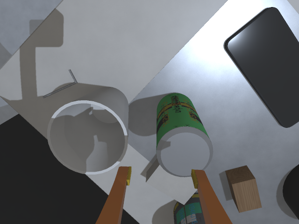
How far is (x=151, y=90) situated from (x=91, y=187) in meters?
0.71

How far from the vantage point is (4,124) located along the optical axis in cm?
79.0

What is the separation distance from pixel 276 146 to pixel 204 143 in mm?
204

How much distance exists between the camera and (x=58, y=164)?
87.1 cm

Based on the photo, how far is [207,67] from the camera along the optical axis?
0.33 m

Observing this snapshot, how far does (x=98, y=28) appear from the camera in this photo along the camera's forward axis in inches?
12.57

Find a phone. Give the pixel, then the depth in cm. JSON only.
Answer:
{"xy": [270, 63], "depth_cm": 31.8}

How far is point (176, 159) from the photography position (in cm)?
22.6

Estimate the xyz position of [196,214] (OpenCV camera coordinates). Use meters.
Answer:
(0.067, 0.146, 0.345)

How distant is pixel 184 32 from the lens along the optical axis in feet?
1.04

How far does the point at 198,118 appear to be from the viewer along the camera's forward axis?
25.9cm

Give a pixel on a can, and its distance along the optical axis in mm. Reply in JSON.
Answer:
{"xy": [181, 137], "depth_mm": 218}

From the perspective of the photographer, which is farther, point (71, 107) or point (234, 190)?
point (234, 190)

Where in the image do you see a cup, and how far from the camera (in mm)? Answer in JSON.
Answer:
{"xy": [91, 131], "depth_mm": 322}

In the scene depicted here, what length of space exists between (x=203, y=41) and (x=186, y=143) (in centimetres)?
16.1

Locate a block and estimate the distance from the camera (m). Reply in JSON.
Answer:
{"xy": [170, 183], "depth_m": 0.357}

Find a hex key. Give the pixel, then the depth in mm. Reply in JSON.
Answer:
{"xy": [63, 87], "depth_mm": 343}

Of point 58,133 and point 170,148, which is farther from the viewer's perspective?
point 58,133

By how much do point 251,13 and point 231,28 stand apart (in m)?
0.03

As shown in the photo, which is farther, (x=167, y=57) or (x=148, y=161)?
(x=148, y=161)

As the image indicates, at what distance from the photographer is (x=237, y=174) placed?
0.36m

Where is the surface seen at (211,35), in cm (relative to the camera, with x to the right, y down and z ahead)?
(8.0, -10.0, 31.7)
